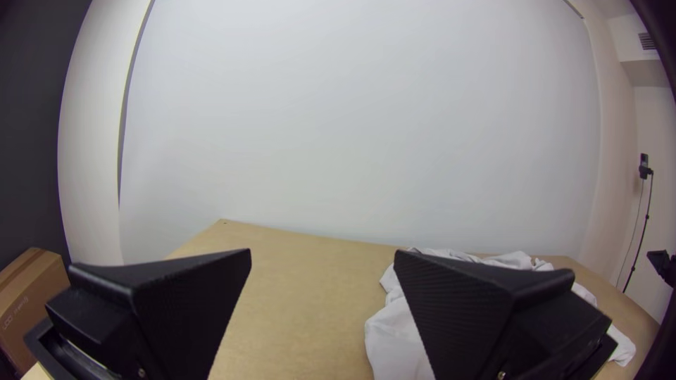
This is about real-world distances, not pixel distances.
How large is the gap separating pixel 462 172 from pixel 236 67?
2.052 feet

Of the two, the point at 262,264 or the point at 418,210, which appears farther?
the point at 418,210

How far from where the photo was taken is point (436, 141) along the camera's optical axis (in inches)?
21.33

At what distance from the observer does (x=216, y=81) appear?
517 millimetres

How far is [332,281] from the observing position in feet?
1.249

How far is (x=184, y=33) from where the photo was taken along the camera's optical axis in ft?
1.609

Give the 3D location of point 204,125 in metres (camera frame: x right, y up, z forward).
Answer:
(-0.293, 0.167, 0.538)

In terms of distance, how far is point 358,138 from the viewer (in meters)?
0.542

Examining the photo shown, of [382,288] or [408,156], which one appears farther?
[408,156]

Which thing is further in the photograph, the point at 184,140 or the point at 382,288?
the point at 184,140

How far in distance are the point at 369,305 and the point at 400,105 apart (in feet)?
1.425

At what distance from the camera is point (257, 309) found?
0.917 feet

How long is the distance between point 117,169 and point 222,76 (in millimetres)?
463

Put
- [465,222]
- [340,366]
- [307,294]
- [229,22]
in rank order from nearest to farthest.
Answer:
[340,366] → [307,294] → [229,22] → [465,222]

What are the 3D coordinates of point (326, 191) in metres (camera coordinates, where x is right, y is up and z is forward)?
(0.008, 0.004, 0.565)

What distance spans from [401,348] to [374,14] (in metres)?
0.673

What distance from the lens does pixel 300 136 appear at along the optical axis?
54.1cm

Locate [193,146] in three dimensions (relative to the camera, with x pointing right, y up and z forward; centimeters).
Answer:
(-32.8, 11.7, 54.9)

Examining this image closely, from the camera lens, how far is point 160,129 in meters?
0.543

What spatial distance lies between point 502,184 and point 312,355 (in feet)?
2.158

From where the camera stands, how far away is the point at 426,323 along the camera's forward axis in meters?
0.075

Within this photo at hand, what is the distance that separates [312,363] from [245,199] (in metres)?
0.434

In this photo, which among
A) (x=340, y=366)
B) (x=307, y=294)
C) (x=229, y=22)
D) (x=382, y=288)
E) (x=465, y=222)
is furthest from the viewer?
(x=465, y=222)
